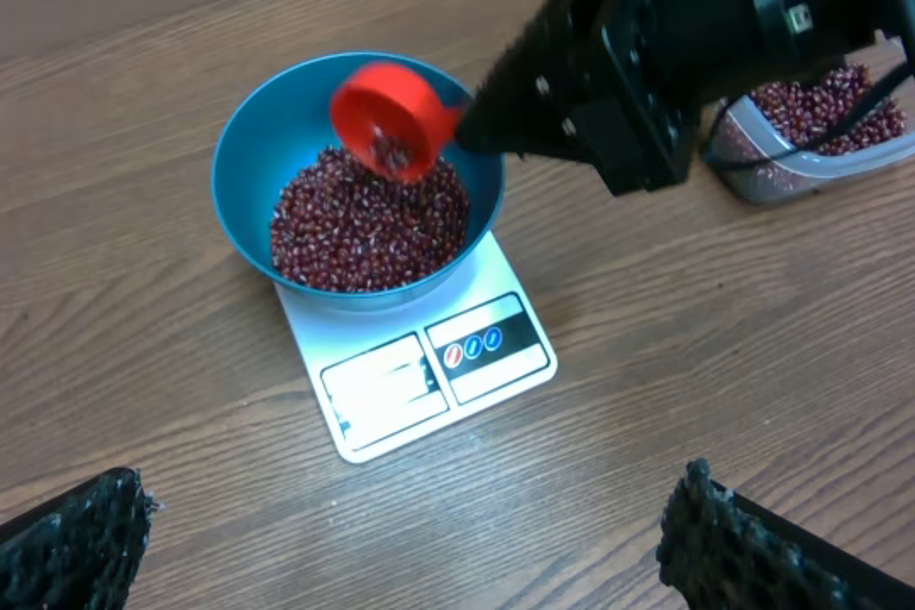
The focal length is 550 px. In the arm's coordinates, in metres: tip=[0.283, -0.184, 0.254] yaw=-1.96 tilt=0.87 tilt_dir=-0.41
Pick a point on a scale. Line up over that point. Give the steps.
Scale: at (431, 363)
Spot straight below the gripper: (403, 536)
Gap right in the image: about 0.016 m
Gap up in the image: about 0.104 m
Image right, in the arm's axes = (cos(yaw), sin(yaw)) = (cos(-1.96), sin(-1.96)) = (-0.379, -0.925)
Image up, in the arm's axes = (-sin(yaw), cos(yaw)) = (0.925, -0.379)
Move = gap right * image right + gap up * image up = 0.016 * (-0.379, -0.925) + 0.104 * (0.925, -0.379) = (0.090, -0.054) m
Target = tip + move = (0.283, -0.184) + (0.090, -0.054) = (0.373, -0.238) m
Length of the move = sqrt(0.090^2 + (-0.054)^2) = 0.105 m
Lined up before moving (within 0.02 m)? 0.105 >= 0.02, so no
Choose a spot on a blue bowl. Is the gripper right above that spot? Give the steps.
Blue bowl: at (248, 143)
Spot straight below the gripper: (403, 536)
Gap right in the image: about -0.099 m
Gap up in the image: about 0.221 m
Image right, in the arm's axes = (cos(yaw), sin(yaw)) = (cos(-1.96), sin(-1.96)) = (-0.379, -0.925)
Image up, in the arm's axes = (-sin(yaw), cos(yaw)) = (0.925, -0.379)
Move = gap right * image right + gap up * image up = -0.099 * (-0.379, -0.925) + 0.221 * (0.925, -0.379) = (0.242, 0.008) m
Target = tip + move = (0.283, -0.184) + (0.242, 0.008) = (0.525, -0.176) m
Length of the move = sqrt(0.242^2 + 0.008^2) = 0.242 m
Lined up (within 0.02 m)? 0.242 >= 0.02, so no
